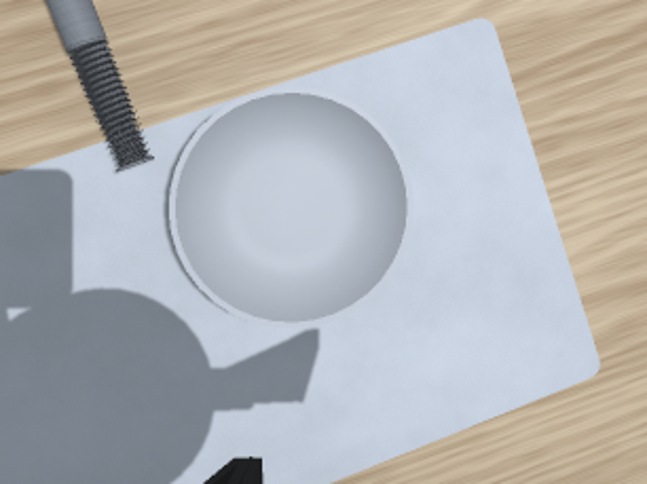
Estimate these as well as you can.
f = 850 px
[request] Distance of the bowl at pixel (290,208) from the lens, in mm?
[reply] approx. 441 mm
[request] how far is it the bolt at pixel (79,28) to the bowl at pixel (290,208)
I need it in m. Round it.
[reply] approx. 0.13 m
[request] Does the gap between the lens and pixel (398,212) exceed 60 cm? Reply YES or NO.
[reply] NO
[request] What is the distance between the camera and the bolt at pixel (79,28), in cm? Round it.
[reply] approx. 40 cm
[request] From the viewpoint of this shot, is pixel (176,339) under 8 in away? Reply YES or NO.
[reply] NO
